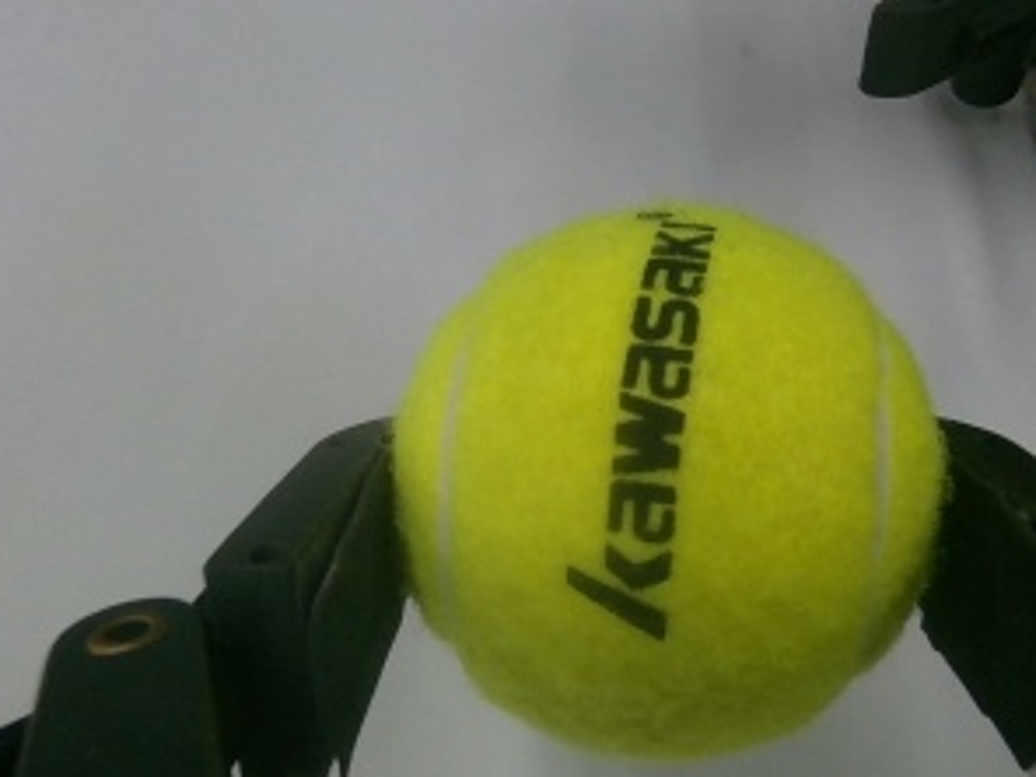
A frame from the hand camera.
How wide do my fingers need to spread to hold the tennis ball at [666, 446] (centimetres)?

The tennis ball at [666, 446]: about 5.0 cm.

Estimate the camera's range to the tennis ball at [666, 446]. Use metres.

Depth: 0.058 m.

